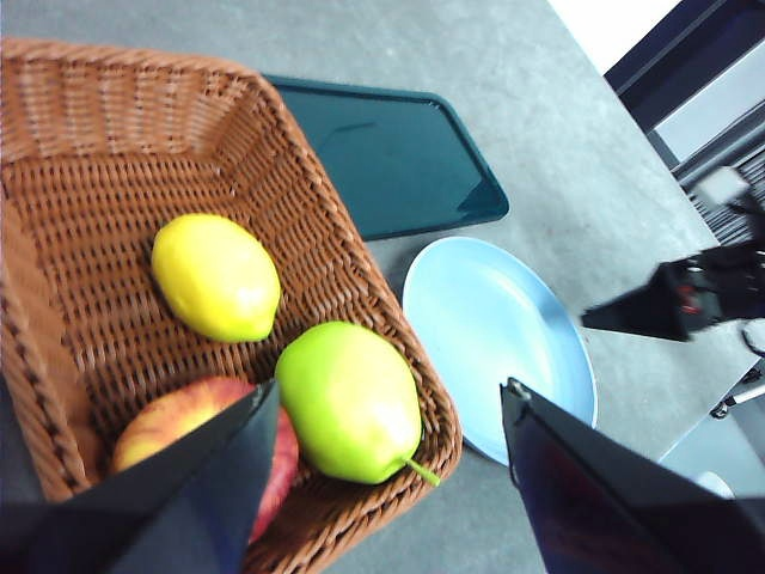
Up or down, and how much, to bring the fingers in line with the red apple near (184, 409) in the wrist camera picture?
Down: 5.1 centimetres.
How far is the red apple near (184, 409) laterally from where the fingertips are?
Left: 8.3 centimetres.
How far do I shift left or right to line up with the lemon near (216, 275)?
Left: 8.8 centimetres.
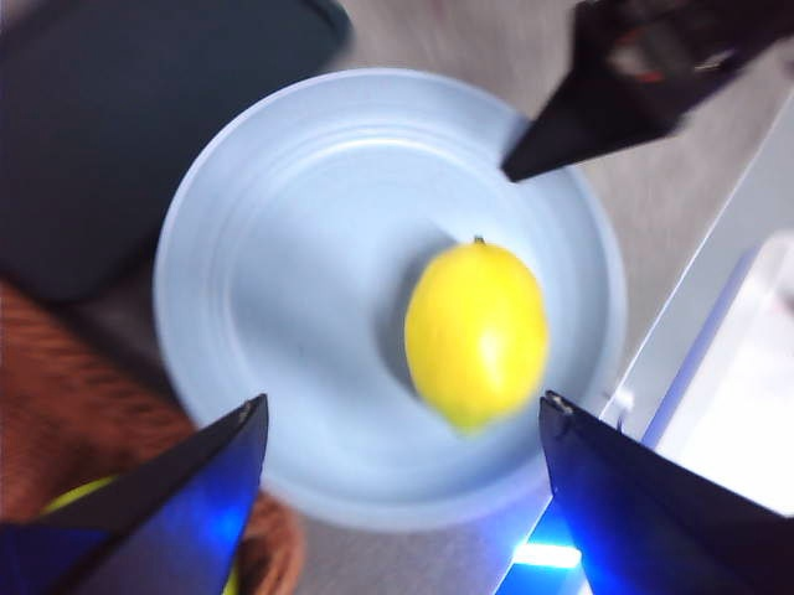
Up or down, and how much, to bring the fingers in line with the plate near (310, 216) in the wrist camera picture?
Up: 0.9 centimetres.
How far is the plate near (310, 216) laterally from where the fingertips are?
Left: 5.0 centimetres.
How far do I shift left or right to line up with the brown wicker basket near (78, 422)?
Left: 16.2 centimetres.
